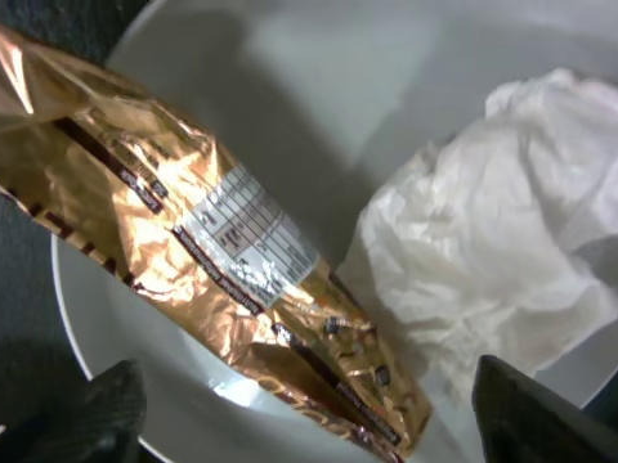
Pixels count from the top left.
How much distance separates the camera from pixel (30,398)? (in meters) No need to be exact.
0.14 meters
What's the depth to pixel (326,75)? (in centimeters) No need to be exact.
12 centimeters
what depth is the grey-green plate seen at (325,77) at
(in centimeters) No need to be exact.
12 centimeters
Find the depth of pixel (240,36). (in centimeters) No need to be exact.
11 centimeters
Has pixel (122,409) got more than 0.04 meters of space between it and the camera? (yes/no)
yes
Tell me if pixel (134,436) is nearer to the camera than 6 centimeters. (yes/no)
no
